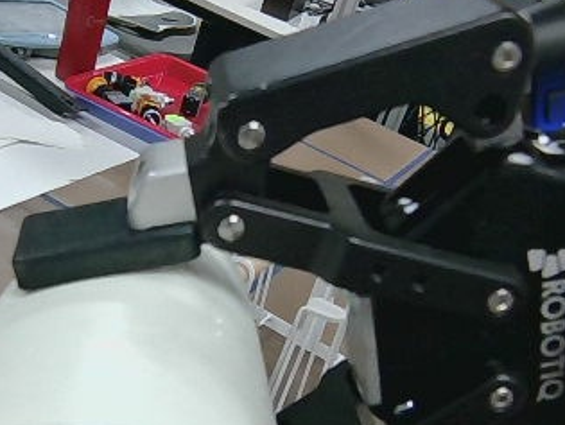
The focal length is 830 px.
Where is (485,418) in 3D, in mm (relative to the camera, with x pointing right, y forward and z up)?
(43, 180, -44)

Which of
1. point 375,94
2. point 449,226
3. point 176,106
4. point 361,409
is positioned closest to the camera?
point 375,94

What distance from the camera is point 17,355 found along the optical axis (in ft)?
0.490

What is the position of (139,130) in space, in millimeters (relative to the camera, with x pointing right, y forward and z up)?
(-210, 1206, 121)

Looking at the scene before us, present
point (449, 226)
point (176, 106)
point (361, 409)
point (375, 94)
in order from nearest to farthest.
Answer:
point (375, 94) → point (449, 226) → point (361, 409) → point (176, 106)

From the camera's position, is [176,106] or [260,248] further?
[176,106]

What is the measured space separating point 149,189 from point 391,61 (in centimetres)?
5.3

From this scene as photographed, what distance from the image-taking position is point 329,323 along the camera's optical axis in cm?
73.1

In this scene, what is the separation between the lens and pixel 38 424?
13.1 centimetres

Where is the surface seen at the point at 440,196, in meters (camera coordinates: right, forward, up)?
(0.033, 0.176, 0.003)

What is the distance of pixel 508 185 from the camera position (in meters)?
0.169

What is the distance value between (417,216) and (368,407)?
0.151 feet

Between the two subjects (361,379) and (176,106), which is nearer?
(361,379)

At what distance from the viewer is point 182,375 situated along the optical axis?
0.149 meters

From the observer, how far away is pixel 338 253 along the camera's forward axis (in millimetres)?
159

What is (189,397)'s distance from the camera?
145 millimetres

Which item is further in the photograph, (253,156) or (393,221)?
(393,221)

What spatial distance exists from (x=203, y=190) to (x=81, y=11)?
1.174 m

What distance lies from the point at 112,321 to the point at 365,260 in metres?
0.050

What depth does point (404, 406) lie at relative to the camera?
18.5 cm

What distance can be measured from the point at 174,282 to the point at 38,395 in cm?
4.4

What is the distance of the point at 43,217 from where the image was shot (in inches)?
7.05

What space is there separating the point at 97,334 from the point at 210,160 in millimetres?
39
